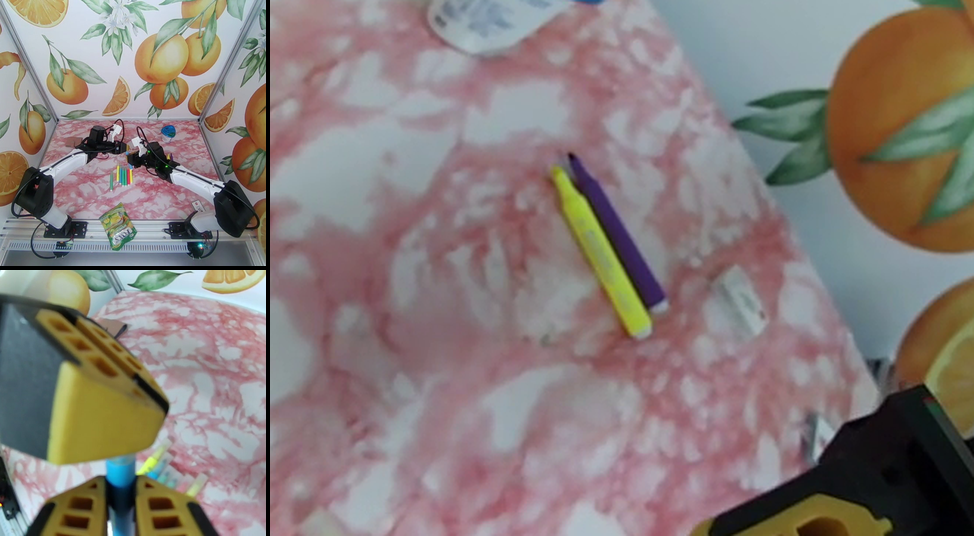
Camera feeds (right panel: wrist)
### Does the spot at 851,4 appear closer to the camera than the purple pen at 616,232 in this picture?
Nope.

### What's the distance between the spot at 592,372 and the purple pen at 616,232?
9.5 centimeters.

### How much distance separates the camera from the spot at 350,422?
25.5 centimeters.

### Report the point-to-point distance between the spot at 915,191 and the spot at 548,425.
48.0 centimeters.

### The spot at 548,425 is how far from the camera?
33.4 centimeters.

